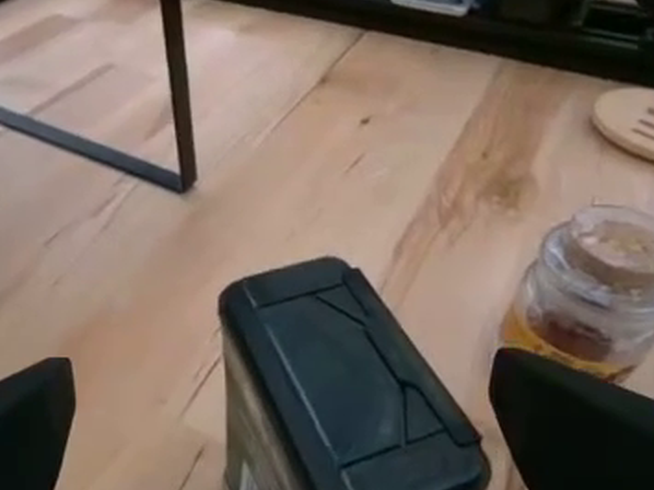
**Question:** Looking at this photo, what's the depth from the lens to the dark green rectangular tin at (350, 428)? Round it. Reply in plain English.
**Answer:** The camera is 10 cm from the dark green rectangular tin at (350, 428).

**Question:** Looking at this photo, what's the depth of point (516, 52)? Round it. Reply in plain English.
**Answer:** The camera is 40 cm from point (516, 52).

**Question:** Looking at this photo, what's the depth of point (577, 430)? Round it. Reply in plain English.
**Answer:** The camera is 9 cm from point (577, 430).

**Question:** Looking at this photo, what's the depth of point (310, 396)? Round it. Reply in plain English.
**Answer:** The camera is 11 cm from point (310, 396).

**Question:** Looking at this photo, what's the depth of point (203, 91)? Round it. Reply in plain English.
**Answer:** The camera is 35 cm from point (203, 91).

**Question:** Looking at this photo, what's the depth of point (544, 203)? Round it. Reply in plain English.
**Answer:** The camera is 30 cm from point (544, 203).

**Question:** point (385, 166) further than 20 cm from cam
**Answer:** yep

